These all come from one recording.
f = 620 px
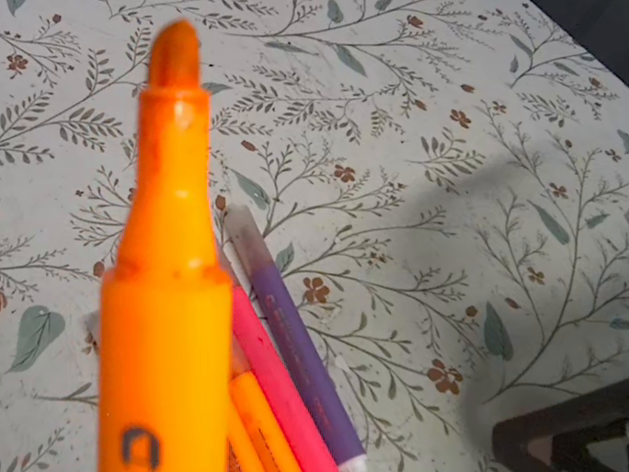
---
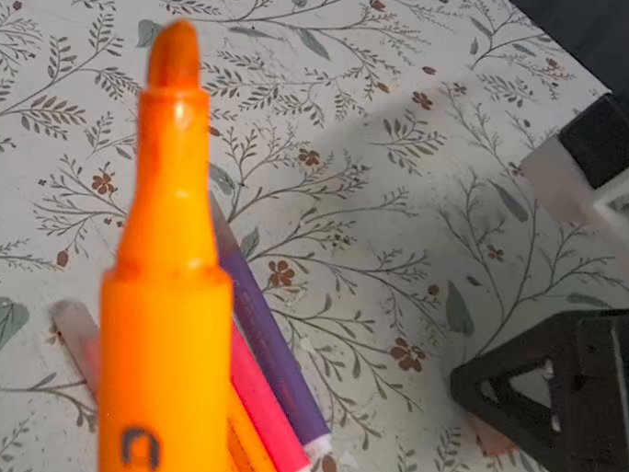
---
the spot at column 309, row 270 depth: 14 inches.
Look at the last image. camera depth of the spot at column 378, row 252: 15 inches.
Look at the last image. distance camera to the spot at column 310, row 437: 11 inches.
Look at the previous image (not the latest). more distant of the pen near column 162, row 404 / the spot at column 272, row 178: The spot at column 272, row 178.
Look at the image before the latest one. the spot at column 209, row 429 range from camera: 3 inches.
